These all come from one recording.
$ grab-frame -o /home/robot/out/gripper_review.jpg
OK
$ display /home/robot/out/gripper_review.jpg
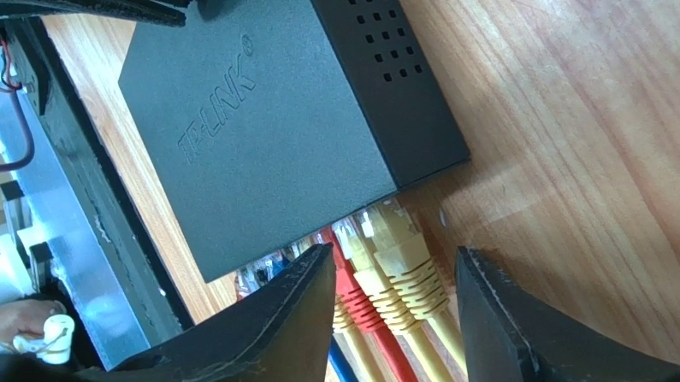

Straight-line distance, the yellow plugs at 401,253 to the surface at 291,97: 4.9 cm.
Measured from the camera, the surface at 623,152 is 10.3 cm away.
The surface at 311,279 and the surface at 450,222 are 5.2 cm apart.
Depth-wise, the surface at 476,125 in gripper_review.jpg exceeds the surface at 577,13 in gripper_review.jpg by 3.0 cm.
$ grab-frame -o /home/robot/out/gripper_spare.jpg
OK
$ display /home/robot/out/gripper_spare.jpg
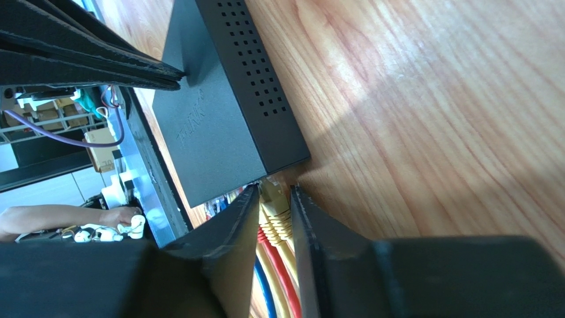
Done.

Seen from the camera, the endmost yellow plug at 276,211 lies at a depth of 14.4 cm.
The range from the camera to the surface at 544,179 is 6.6 cm.
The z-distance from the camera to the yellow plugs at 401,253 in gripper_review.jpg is 14.3 cm.
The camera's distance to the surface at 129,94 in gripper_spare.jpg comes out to 47.4 cm.
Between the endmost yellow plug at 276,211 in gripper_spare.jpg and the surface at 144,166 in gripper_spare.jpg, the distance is 51.2 cm.
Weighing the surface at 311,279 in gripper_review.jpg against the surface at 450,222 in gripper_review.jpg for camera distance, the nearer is the surface at 311,279 in gripper_review.jpg.
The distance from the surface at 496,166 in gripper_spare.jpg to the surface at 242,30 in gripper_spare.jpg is 11.2 cm.
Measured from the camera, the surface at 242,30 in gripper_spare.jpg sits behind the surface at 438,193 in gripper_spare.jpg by 4.3 cm.
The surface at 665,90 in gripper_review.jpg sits 9.3 cm from the camera.
